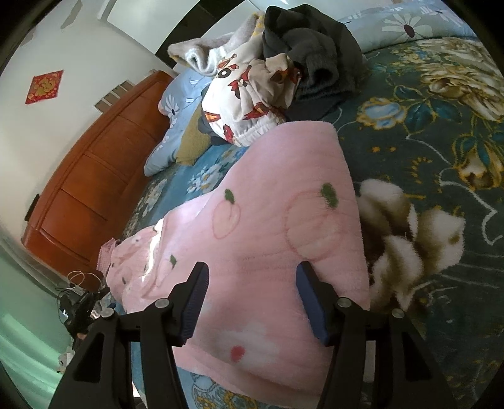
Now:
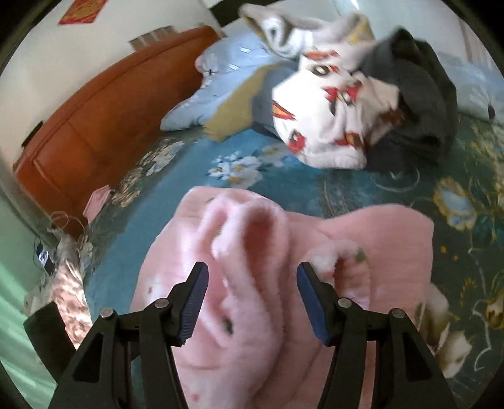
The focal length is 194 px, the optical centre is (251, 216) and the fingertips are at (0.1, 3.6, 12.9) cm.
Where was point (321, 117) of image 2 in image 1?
[231, 105]
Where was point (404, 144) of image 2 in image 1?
[313, 92]
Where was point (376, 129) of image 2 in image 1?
[285, 93]
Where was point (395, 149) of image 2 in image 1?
[312, 102]
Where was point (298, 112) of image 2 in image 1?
[219, 111]
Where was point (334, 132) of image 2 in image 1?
[242, 110]
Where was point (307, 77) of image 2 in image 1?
[216, 82]
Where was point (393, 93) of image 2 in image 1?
[279, 58]
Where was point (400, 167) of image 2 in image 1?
[322, 112]
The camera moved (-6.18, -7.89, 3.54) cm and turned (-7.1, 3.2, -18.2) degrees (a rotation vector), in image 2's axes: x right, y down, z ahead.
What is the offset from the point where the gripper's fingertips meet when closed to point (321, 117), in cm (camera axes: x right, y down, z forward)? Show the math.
Match in image 1: (231, 105)
Lens distortion: too large to triangulate
Estimated depth ≈ 18.3 cm
Right of the camera ≈ 7.7 cm
Down from the camera ≈ -10.9 cm
From the fingertips = (right, down, depth) − fingertips = (7.7, -10.9, 18.3) − (0.1, 3.6, 12.9) = (7.6, -14.5, 5.4) cm
Would closing now pinch that exact spot? no
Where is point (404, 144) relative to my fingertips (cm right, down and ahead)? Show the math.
Match in image 1: (313, 92)
Lens distortion: large, but it mostly cancels out here
Without the rotation = (313, 92) rotated by (7.1, -3.2, 18.2) degrees = (348, 85)
Shift in y = 85 − 144 = -59 px
Pixels from centre = 85 − 216 = -131 px
Depth = (focal length × move down − pixels from centre × move ahead) / shift = (194 × (-7.89) − (-131) × 3.54) / (-59) = (-1530.66 − (-463.74)) / (-59) = -1066.92 / (-59) = 18.1 cm
Right of the camera ≈ 20.1 cm
Down from the camera ≈ -9.5 cm
From the fingertips = (right, down, depth) − fingertips = (20.1, -9.5, 18.1) − (0.1, 3.6, 12.9) = (20.0, -13.1, 5.2) cm
Would closing now pinch that exact spot? no
